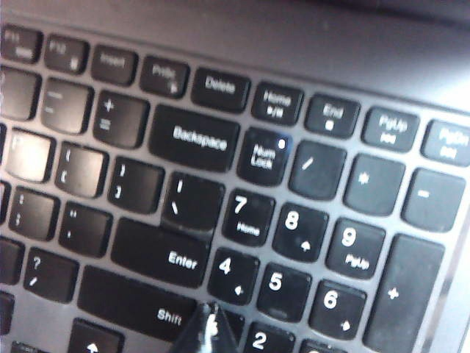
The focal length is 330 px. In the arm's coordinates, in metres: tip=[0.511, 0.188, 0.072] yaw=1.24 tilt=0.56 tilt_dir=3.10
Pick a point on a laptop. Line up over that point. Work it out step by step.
Laptop: at (260, 158)
Going straight down, the gripper lands at: (214, 296)
Offset right in the image ≈ 0.014 m
Offset up in the image ≈ 0.043 m
Image right, in the arm's axes = (cos(yaw), sin(yaw)) = (cos(1.24), sin(1.24)) = (0.325, 0.946)
Image up, in the arm's axes = (-sin(yaw), cos(yaw)) = (-0.946, 0.325)
Move = offset right × image right + offset up × image up = 0.014 × (0.325, 0.946) + 0.043 × (-0.946, 0.325) = (-0.036, 0.027) m
New position = tip + move = (0.511, 0.188) + (-0.036, 0.027) = (0.475, 0.215) m
Distance to move = √((-0.036)² + 0.027²) = 0.045 m
Lined up to begin with (within 0.02 m)? 0.045 ≥ 0.02, so no
